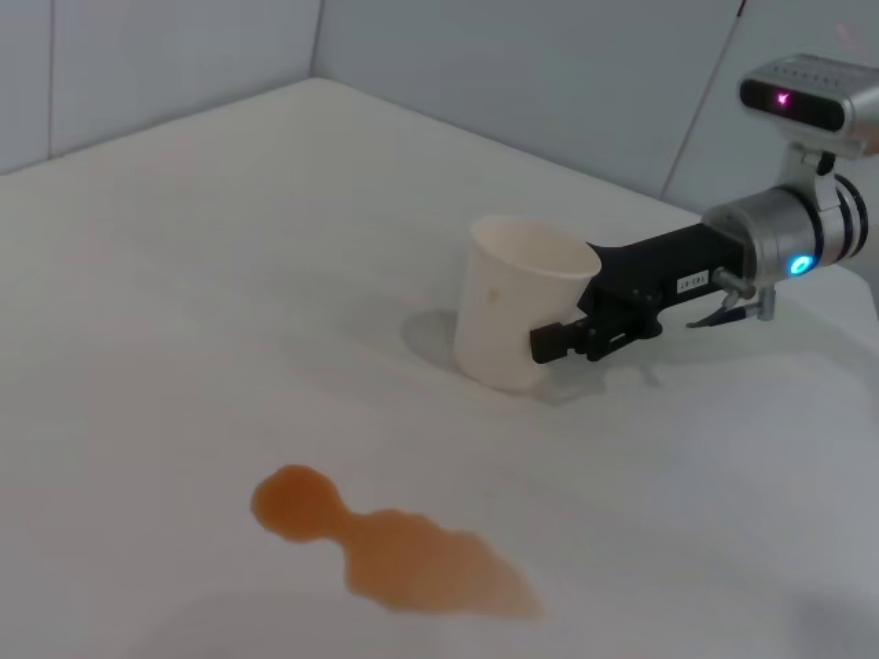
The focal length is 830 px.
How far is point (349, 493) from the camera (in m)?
0.374
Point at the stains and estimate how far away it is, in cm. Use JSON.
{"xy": [390, 544], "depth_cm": 35.5}
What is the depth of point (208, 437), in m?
0.382
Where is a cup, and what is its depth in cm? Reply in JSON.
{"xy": [512, 306], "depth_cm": 43.9}
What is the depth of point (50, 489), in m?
0.333
